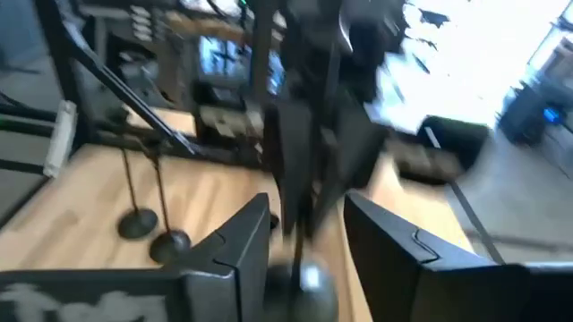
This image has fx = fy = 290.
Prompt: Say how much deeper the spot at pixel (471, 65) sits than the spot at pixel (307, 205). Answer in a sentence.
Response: It's 3.91 m deeper.

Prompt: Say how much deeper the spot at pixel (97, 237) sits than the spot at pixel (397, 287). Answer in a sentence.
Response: It's 0.42 m deeper.

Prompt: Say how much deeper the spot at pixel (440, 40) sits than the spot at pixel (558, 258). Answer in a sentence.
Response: It's 2.36 m deeper.

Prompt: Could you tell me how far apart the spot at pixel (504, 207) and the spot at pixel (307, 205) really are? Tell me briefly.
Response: Best guess: 2.55 m.

